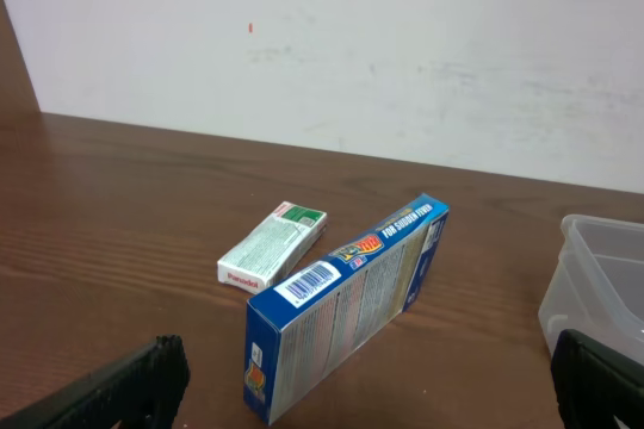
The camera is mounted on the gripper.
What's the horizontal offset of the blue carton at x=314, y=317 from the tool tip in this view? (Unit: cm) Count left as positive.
2.4
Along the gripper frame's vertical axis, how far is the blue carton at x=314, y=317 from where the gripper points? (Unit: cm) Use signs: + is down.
6.9
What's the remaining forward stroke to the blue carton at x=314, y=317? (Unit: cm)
9.2
